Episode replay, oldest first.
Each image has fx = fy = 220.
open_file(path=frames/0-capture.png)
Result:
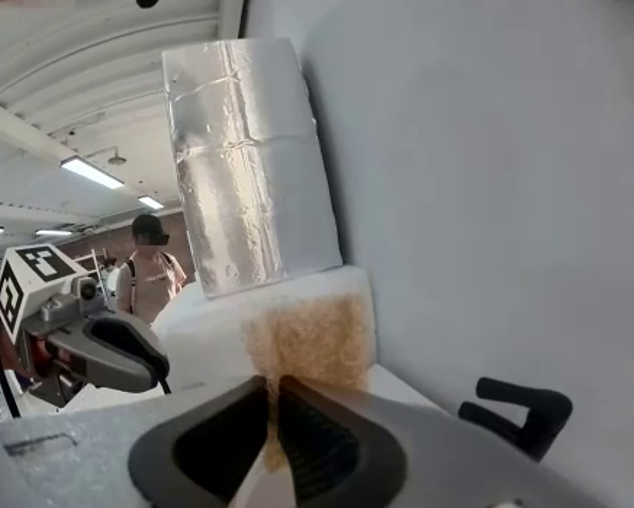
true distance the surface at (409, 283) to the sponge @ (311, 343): 38 cm
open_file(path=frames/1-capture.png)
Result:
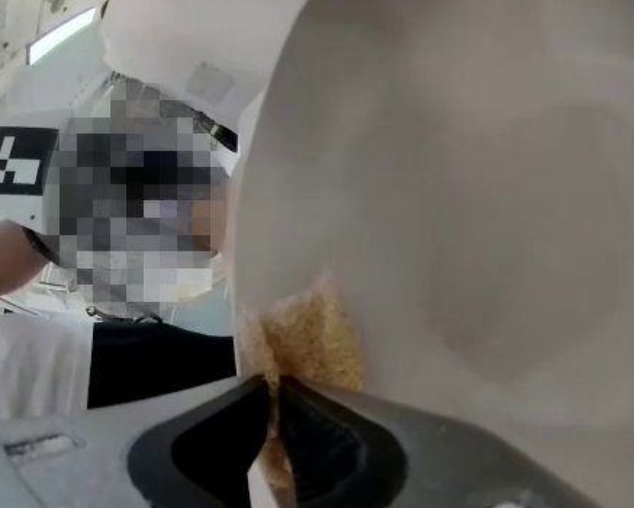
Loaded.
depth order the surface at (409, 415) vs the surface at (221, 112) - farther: the surface at (221, 112)
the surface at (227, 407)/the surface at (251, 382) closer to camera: the surface at (227, 407)
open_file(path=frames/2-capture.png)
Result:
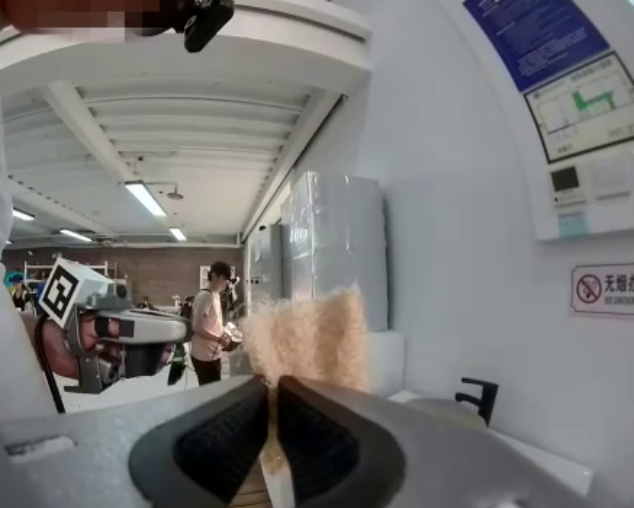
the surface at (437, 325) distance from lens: 78 cm
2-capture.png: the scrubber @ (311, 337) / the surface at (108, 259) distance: 599 cm
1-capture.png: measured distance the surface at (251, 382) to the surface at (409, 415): 7 cm
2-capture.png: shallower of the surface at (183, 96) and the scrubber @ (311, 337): the scrubber @ (311, 337)
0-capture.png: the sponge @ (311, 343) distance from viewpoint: 11 cm
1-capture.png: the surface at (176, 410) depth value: 5 cm
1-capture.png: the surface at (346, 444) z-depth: 6 cm
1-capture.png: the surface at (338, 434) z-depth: 6 cm
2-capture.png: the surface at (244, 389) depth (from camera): 8 cm
